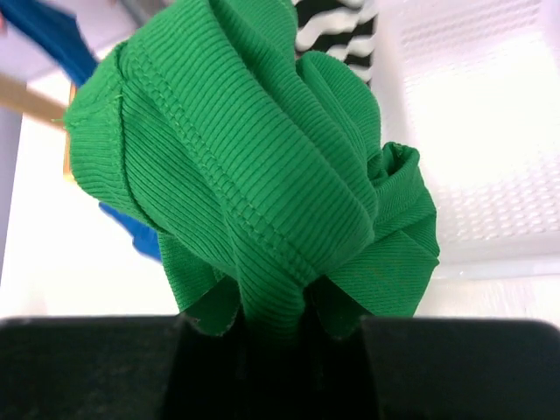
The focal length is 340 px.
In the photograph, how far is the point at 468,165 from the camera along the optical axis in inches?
17.50

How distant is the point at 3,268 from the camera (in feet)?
2.44

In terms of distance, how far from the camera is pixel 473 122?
17.92 inches

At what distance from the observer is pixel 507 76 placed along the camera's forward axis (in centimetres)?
45.2

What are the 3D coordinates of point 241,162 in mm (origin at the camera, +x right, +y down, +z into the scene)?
(-10, -12, 83)

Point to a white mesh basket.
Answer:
(472, 131)

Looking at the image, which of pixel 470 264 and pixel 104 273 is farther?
pixel 104 273

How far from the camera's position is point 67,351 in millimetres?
32

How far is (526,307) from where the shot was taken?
1.282ft

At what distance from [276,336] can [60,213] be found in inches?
30.90

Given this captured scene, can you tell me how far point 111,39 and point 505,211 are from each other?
0.85 metres

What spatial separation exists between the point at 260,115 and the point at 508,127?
1.542ft

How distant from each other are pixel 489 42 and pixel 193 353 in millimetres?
568

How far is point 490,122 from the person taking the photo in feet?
1.47

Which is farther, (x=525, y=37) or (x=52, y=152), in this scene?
(x=52, y=152)

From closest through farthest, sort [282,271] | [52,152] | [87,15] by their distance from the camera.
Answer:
1. [282,271]
2. [87,15]
3. [52,152]

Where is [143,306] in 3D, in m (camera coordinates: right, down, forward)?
(-0.240, 0.159, 0.583)

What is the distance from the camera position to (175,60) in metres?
0.09
